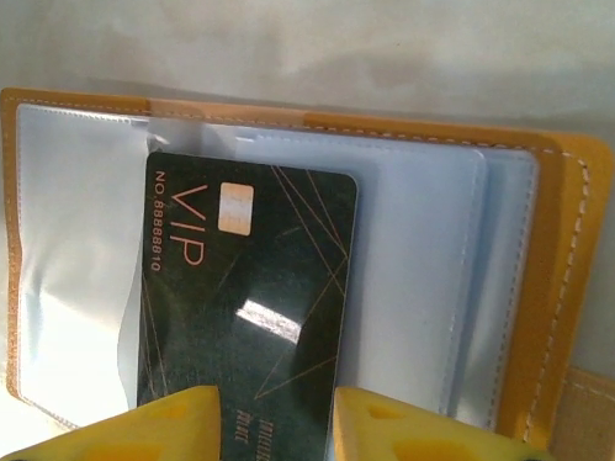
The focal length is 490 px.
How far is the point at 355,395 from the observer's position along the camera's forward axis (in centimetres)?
8.6

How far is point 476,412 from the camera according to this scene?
9.3 cm

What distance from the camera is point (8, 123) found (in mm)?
149

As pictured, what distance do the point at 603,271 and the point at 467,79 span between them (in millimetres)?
42

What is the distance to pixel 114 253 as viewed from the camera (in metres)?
0.128

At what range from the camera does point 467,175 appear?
89 mm

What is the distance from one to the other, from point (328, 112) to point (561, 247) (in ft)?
0.173

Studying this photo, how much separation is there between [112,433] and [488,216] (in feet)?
0.234

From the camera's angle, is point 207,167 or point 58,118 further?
point 58,118

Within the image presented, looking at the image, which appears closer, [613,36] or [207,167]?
[613,36]

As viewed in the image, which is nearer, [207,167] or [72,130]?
[207,167]

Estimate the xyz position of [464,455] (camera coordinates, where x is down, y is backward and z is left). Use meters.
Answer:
(0.032, -0.070, -0.022)

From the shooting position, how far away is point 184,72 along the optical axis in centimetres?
12.2

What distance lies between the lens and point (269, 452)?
0.367 feet

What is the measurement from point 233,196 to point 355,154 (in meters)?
0.029

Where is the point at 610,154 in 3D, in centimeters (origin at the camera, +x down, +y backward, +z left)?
(-1.3, -8.4, -5.1)

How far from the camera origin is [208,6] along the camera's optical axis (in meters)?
0.117

